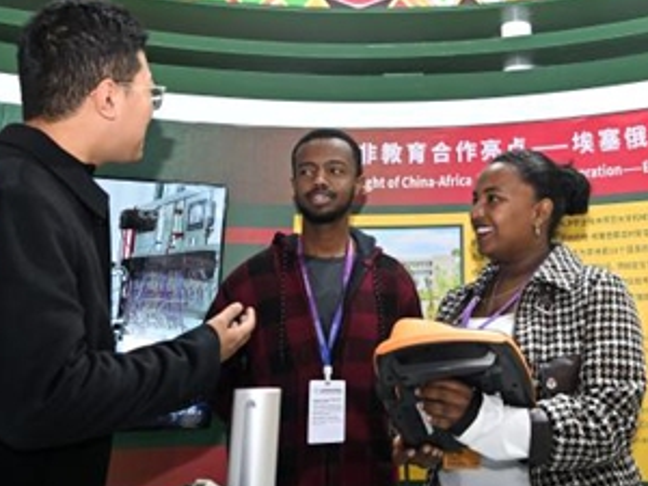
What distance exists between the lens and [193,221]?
9.43 ft

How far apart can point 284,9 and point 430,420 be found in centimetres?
222

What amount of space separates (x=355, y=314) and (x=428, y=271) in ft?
2.31

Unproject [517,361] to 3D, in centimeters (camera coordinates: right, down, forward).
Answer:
(41, 25, 134)

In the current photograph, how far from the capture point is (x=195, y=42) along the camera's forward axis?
3167 millimetres

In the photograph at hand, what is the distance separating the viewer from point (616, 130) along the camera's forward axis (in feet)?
7.72

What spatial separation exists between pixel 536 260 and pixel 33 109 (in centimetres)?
129

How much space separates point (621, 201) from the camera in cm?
233

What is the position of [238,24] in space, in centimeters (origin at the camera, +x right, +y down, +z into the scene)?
(-33, -102, 331)

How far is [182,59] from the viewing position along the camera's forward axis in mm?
3346

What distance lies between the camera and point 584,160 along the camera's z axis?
2421 mm

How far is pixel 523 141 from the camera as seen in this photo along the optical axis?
2.60m

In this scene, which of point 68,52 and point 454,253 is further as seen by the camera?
point 454,253

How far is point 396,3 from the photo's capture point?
119 inches

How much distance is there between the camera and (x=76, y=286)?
1.54 m

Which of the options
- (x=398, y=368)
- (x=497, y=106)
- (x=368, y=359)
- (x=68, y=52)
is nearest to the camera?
(x=398, y=368)

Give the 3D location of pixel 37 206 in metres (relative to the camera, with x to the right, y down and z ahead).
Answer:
(-0.50, -0.07, 1.51)

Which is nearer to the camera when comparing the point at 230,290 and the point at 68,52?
the point at 68,52

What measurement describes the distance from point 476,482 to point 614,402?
0.43 meters

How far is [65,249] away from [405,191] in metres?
1.52

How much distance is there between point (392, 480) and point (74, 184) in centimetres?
121

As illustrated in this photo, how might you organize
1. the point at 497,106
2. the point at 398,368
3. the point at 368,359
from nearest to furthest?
the point at 398,368 < the point at 368,359 < the point at 497,106

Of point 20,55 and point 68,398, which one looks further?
point 20,55
